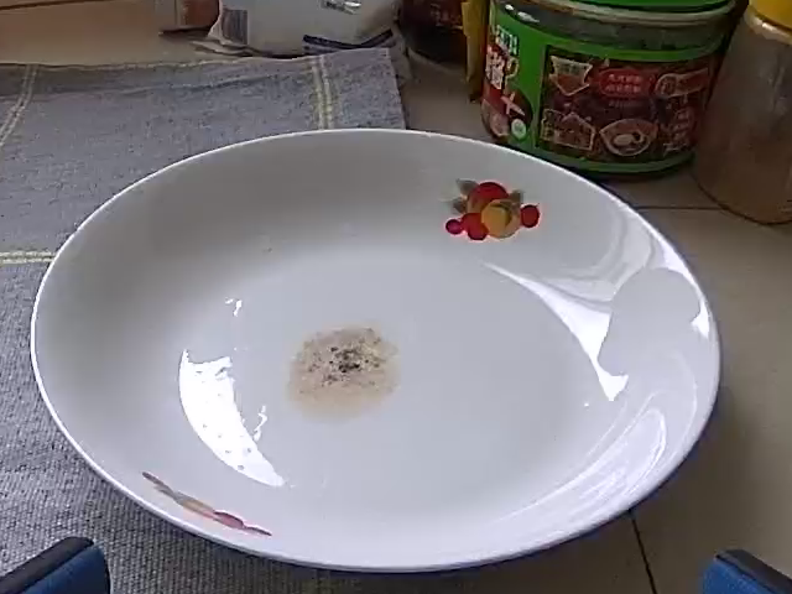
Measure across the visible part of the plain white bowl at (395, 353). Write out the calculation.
Physical size ≈ 17.5 cm
Opposite edges: (31, 350), (718, 350)
Size in pixels = 718 − 31 = 687 px
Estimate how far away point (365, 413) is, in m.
0.245
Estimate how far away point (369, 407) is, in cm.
24.8
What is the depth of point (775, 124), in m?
0.323
